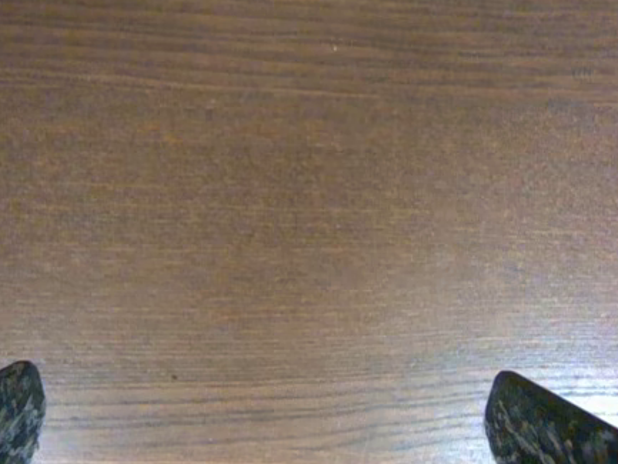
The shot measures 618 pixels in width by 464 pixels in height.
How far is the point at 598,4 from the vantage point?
0.230 meters

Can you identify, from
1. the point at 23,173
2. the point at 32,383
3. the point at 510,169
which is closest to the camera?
the point at 32,383

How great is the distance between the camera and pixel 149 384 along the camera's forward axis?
0.219 metres

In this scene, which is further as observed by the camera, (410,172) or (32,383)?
(410,172)

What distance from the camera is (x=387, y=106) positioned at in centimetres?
22.3

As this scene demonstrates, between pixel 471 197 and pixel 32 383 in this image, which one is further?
pixel 471 197

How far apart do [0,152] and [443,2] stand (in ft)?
0.726

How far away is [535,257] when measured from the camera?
0.233 m

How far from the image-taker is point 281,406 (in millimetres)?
225

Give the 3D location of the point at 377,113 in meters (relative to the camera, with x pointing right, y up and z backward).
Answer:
(0.032, 0.056, -0.223)

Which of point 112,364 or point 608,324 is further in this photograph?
point 608,324

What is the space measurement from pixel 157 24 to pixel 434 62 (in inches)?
5.20

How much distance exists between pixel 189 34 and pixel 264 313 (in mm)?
136

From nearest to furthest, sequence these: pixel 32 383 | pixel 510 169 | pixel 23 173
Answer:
1. pixel 32 383
2. pixel 23 173
3. pixel 510 169

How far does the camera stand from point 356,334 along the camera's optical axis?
227 millimetres

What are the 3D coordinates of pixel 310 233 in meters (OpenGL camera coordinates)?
(0.000, -0.001, -0.222)

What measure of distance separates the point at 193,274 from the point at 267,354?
2.07 inches

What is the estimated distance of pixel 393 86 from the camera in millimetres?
223

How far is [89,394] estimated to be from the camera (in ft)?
0.709

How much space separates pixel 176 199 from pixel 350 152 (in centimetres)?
8.6

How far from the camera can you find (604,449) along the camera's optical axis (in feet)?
0.228

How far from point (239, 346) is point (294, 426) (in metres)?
0.048

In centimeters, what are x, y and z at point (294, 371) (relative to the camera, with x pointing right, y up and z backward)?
(-0.7, -6.8, -22.5)
